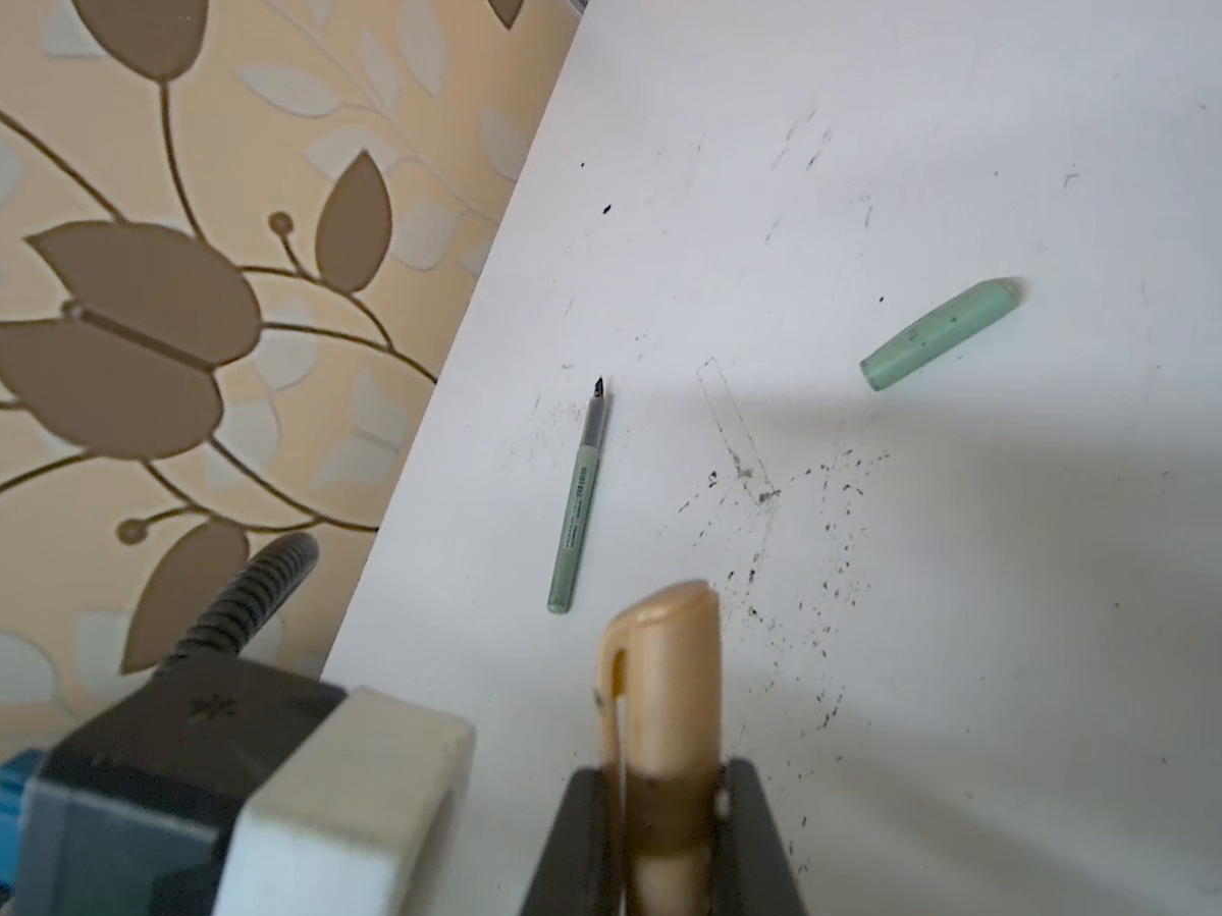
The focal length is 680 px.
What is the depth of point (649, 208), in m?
0.43
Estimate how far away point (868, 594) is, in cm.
24.4
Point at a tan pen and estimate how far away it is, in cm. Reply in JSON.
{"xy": [666, 638], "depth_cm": 8.4}
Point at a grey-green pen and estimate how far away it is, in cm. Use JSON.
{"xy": [597, 403], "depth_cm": 38.1}
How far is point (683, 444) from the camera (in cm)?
33.4
